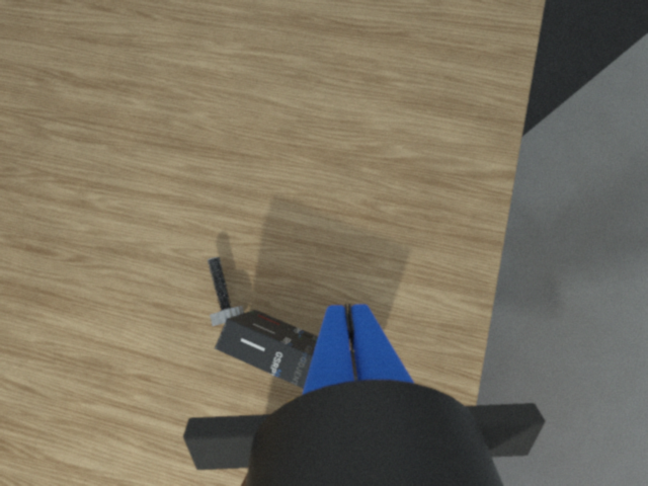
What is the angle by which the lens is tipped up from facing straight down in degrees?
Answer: 7°
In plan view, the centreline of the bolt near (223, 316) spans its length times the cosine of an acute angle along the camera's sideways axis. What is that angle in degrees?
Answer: 74°
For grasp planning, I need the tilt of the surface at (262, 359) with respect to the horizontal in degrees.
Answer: 0°
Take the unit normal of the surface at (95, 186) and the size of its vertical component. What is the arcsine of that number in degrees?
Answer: 90°
